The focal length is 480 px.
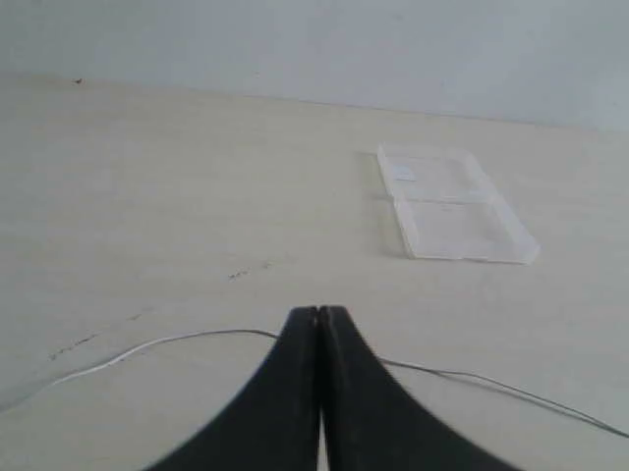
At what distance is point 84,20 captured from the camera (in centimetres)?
59.6

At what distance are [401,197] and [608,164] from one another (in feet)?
1.020

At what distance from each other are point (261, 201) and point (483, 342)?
0.229 meters

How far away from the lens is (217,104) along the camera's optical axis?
0.627 meters

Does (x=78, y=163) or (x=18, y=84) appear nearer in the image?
(x=78, y=163)

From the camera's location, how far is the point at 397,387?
8.1cm

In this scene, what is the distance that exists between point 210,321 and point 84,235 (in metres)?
0.140

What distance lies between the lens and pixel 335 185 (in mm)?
501

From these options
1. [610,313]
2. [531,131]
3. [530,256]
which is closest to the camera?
[610,313]

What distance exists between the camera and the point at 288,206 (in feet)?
1.510

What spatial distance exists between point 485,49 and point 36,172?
545mm

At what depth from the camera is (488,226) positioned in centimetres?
47.1

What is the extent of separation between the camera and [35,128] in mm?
524

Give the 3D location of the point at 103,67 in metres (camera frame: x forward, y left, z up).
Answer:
(0.632, 0.270, 0.190)

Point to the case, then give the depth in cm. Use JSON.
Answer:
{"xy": [452, 203], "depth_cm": 49.8}

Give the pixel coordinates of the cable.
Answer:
[165, 340]

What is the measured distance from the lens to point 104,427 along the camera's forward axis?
0.269 metres

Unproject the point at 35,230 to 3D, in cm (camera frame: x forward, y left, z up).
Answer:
(39.2, 22.2, -1.3)

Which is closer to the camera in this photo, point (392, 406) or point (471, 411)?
point (392, 406)
